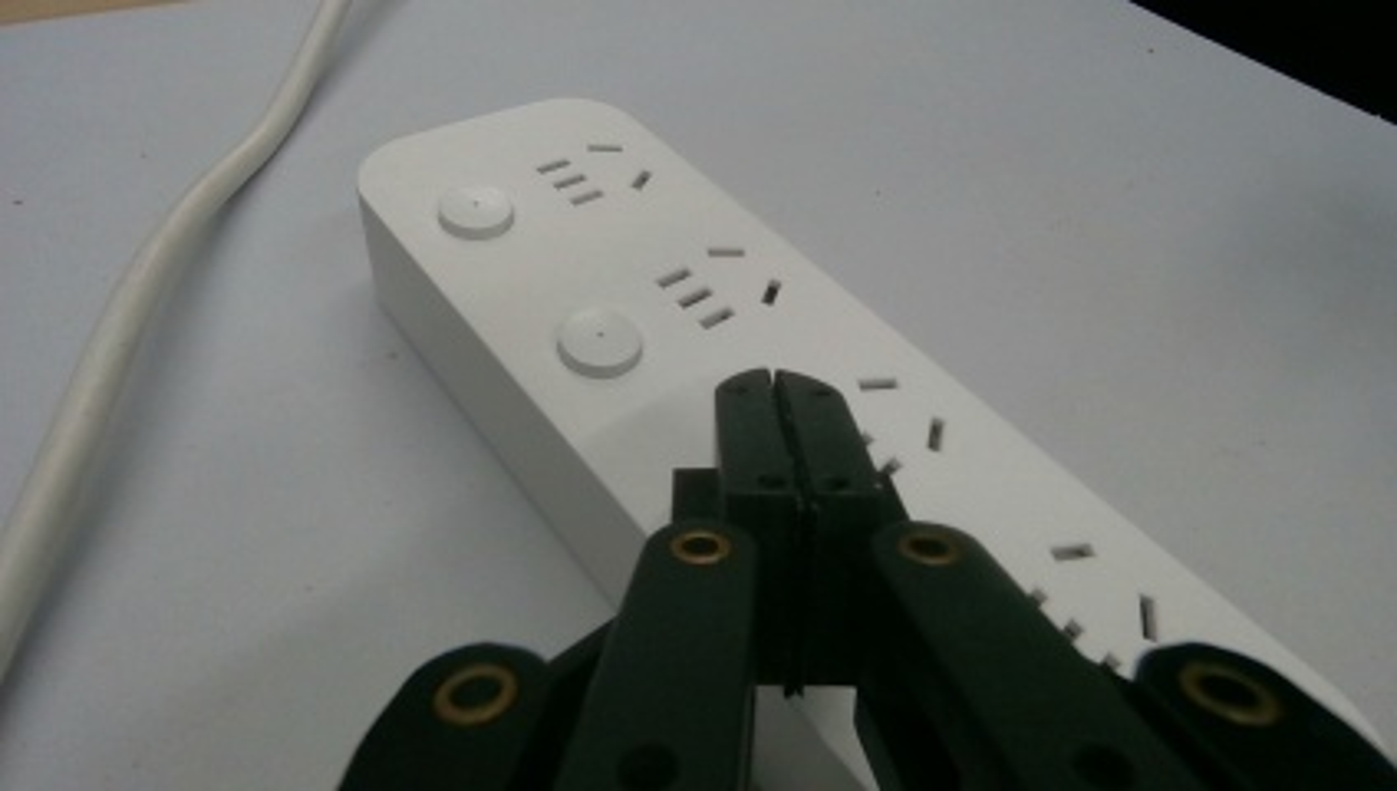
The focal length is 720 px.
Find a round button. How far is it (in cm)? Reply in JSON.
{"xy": [598, 337], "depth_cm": 12.3}
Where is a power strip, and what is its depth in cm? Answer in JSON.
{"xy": [588, 288], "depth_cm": 13.2}
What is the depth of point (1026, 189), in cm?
23.7
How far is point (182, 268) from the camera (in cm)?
16.0
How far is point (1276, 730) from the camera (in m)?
0.052
